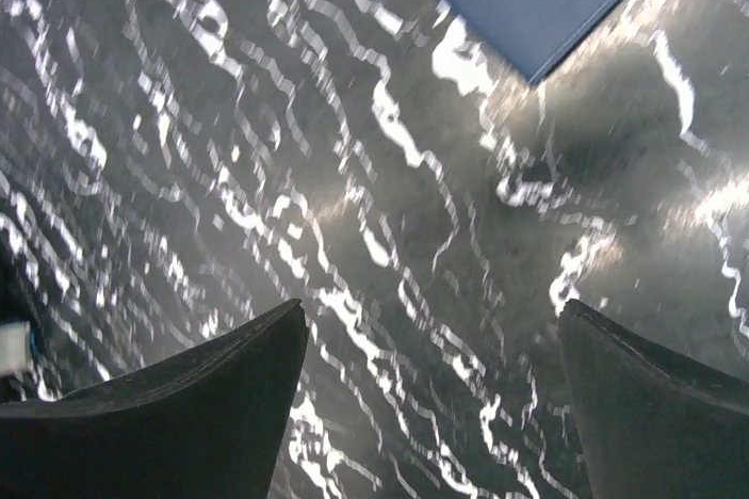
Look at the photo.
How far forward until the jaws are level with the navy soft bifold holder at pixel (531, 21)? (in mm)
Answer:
156 millimetres.
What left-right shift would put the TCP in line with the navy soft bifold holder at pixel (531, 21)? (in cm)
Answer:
Right by 5.2 centimetres.
